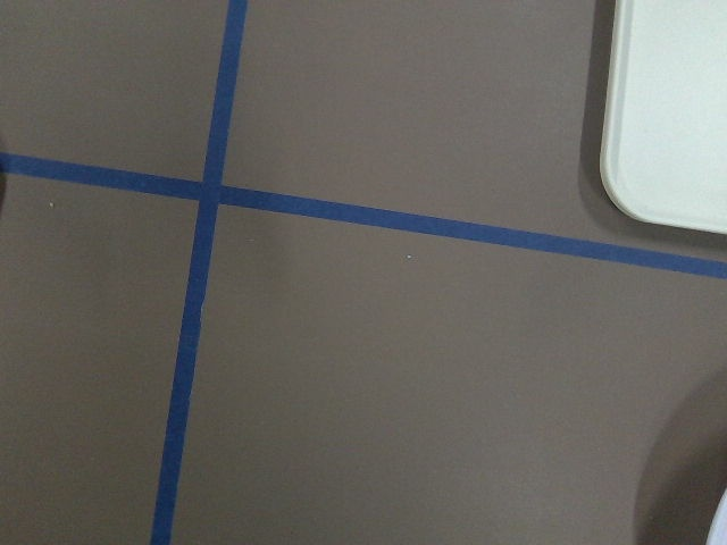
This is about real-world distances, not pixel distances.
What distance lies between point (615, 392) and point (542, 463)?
0.196 ft

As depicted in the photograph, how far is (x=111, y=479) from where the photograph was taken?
0.273m

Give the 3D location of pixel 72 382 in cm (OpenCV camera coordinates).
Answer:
(-15.1, 5.5, 27.3)

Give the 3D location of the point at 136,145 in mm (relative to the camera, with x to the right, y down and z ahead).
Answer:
(-121, -69, 281)

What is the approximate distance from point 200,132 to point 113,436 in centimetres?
16.7

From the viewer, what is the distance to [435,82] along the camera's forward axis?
0.301 m

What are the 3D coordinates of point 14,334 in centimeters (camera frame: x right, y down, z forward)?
(-18.0, 3.0, 27.0)

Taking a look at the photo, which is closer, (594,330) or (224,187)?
(224,187)

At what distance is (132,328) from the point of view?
0.910 ft

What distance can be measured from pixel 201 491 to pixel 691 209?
1.055 ft

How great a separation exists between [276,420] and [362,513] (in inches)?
2.74

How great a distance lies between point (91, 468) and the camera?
272 mm

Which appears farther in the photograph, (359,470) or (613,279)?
(613,279)

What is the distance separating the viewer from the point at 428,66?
11.85 inches

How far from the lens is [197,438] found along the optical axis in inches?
10.99

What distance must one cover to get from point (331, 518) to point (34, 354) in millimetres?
177

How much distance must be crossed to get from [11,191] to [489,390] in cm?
27.7

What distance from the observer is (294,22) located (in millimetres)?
293

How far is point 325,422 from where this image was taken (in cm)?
28.7

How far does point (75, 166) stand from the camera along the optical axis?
0.277 meters
